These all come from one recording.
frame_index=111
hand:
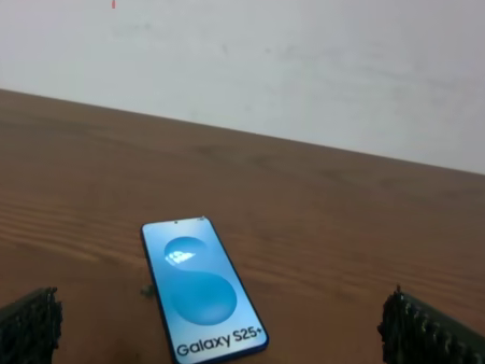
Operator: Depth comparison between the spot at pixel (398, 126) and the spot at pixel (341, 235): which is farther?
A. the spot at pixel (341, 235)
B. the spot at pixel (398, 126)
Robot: B
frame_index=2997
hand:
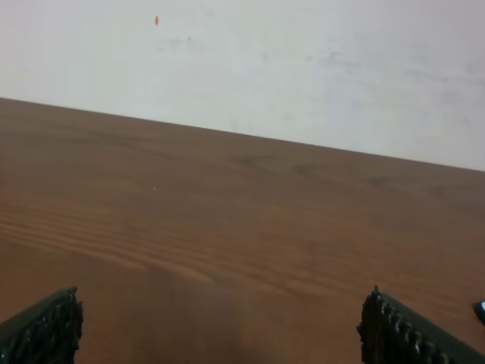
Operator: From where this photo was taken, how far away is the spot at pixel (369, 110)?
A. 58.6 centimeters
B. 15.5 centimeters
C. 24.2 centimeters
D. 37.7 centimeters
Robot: A
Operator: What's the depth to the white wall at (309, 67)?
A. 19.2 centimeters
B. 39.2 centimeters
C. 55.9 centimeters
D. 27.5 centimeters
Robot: C
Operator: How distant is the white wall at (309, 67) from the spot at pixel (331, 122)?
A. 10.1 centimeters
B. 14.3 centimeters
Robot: A
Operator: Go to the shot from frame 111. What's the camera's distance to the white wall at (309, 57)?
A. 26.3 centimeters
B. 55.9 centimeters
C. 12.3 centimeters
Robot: B
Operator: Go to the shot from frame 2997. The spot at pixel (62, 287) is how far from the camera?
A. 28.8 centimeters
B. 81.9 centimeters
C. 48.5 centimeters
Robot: A
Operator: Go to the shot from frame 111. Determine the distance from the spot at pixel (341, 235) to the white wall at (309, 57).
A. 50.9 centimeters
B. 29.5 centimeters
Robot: B
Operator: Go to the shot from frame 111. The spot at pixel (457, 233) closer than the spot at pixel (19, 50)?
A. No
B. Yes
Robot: B
